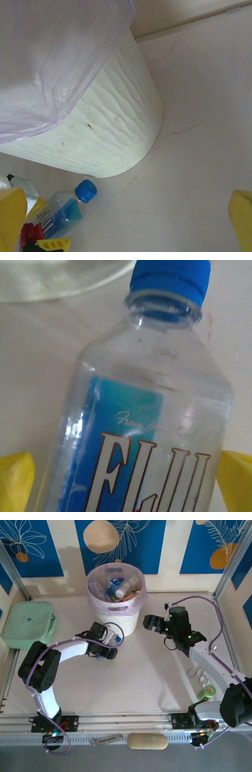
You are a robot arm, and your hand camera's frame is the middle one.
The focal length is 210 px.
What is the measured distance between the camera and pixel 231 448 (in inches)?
4.50

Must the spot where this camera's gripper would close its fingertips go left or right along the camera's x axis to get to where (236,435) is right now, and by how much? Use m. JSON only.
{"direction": "right", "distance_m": 0.062}

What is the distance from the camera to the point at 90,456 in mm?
68

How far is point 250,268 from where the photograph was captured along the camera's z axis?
119mm

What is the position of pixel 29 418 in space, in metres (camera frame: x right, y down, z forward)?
(-0.050, 0.017, 0.106)

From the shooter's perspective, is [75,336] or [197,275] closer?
[197,275]

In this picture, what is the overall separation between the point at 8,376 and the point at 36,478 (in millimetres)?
55

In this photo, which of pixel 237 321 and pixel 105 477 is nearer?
pixel 105 477

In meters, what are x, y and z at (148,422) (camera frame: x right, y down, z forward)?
(0.008, 0.013, 0.071)

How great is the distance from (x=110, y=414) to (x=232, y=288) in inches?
4.13

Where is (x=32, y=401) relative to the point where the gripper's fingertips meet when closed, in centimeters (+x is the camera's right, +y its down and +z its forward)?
(-4.8, -2.7, 1.3)

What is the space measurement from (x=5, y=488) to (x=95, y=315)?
88mm

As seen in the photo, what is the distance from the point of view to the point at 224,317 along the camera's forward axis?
117 millimetres

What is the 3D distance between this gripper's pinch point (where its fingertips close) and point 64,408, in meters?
0.040

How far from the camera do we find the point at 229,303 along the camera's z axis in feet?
0.385

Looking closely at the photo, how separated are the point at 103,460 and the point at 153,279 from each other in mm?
68

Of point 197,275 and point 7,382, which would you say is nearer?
point 197,275

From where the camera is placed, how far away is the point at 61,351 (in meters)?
0.109

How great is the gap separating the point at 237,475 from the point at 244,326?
0.082 meters

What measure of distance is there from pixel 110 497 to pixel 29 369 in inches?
2.96

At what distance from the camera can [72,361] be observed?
0.109 m

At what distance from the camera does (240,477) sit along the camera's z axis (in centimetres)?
7.6

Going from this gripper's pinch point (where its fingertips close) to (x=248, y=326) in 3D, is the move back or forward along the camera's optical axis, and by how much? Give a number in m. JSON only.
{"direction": "forward", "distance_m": 0.024}

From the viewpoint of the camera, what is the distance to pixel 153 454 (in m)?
0.071

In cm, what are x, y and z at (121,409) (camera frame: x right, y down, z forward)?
(-0.2, 0.8, 6.9)
